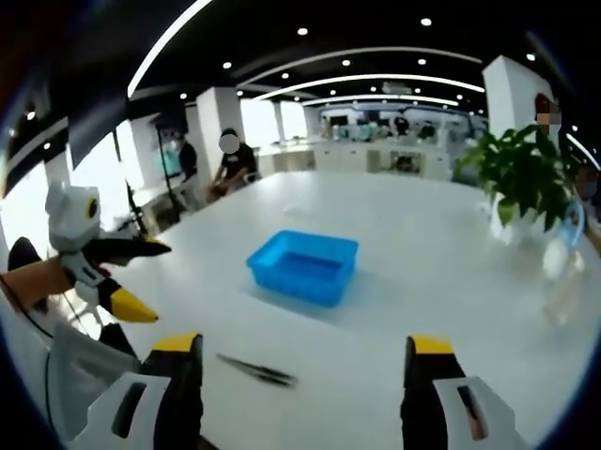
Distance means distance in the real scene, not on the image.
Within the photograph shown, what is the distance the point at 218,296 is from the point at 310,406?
257 millimetres

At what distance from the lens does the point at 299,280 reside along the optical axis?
308 mm

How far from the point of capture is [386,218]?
526 millimetres

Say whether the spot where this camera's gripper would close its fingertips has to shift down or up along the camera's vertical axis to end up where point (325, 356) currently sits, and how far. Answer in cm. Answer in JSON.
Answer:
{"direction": "down", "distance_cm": 9.1}

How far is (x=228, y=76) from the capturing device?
239.2 centimetres

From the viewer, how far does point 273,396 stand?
0.180 meters

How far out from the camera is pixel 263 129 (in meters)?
4.177

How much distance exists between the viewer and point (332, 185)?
0.855m

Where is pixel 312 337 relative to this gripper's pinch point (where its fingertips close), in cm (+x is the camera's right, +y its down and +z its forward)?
(0.9, 7.6, 12.7)

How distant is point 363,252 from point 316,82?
14.425 feet

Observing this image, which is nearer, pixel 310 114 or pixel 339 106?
pixel 339 106

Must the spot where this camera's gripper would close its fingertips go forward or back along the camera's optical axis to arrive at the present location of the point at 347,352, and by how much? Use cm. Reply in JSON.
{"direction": "forward", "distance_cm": 9.9}

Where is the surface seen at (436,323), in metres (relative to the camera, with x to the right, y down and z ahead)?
(0.198, 0.127, 0.227)

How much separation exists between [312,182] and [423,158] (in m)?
2.001

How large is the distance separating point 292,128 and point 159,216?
160.79 inches

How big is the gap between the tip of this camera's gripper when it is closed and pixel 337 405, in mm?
135

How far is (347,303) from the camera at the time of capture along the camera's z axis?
29.9 centimetres

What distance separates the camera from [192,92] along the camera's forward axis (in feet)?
7.867

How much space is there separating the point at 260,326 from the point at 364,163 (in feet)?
7.866

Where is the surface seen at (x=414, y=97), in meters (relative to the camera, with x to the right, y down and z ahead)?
(2.792, -3.561, 3.437)

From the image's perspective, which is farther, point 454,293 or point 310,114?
point 310,114

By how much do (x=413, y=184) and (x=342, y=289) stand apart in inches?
29.19

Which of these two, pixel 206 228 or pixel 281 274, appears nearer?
pixel 281 274

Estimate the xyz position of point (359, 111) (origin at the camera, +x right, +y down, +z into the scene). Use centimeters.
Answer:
(144.3, -329.3, 420.4)

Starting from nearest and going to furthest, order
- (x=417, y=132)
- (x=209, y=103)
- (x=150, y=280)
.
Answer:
(x=150, y=280) → (x=209, y=103) → (x=417, y=132)

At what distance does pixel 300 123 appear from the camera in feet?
15.954

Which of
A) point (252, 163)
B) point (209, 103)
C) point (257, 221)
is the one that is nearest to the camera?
point (257, 221)
